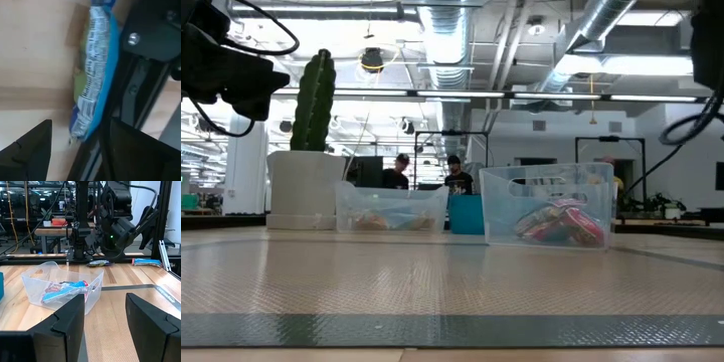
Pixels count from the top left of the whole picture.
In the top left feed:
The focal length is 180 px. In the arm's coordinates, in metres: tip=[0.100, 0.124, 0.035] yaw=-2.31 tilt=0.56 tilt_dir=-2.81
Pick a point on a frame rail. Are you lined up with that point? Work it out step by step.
Frame rail: pixel (146, 78)
Where the gripper would land: (48, 85)
Gap right in the picture ≈ 0.096 m
Gap up in the picture ≈ -0.009 m, after correcting for the viewing angle (in raw pixels, the point is above the landing spot)
Picture right, in the arm's axes = (cos(yaw), sin(yaw)) = (cos(-2.31), sin(-2.31)) = (-0.674, -0.739)
Picture up, in the arm's axes = (-sin(yaw), cos(yaw)) = (0.739, -0.674)
Move = gap right · picture right + gap up · picture up = 0.096 · (-0.674, -0.739) + (-0.009) · (0.739, -0.674) = (-0.071, -0.065) m
Goal = tip + move = (0.100, 0.124) + (-0.071, -0.065) = (0.029, 0.059) m
Length of the move = √((-0.071)² + (-0.065)²) = 0.096 m
Lined up (within 0.02 m)? 0.096 ≥ 0.02, so no
